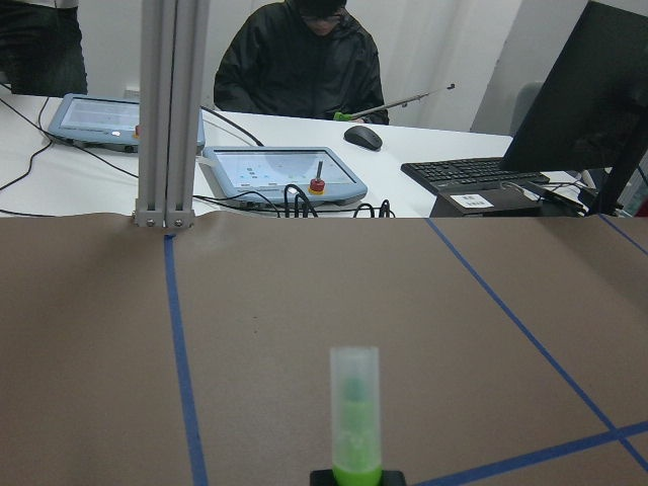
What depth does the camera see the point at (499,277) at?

About 65.3 centimetres.

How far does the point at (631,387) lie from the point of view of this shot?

About 52.3 centimetres.

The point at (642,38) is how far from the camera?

About 86.7 centimetres.

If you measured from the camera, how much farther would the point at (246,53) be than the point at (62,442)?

About 122.8 centimetres.

